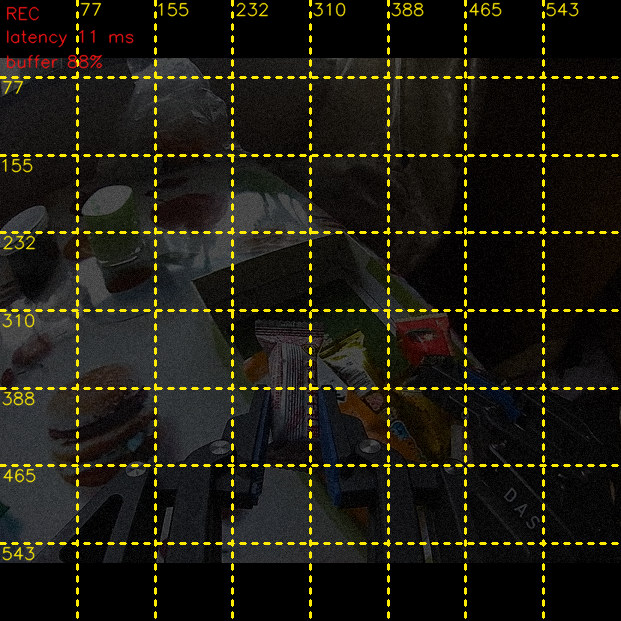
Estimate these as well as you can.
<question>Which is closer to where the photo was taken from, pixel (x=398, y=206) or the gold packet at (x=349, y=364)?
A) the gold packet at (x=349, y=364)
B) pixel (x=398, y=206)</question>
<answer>A)</answer>
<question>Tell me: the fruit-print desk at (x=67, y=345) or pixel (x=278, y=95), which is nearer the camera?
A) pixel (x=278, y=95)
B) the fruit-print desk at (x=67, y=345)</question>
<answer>B)</answer>
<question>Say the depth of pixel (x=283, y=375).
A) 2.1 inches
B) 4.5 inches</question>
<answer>B)</answer>
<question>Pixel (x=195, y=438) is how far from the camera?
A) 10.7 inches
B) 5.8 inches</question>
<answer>B)</answer>
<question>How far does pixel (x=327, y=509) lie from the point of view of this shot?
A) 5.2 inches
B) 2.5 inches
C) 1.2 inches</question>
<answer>A)</answer>
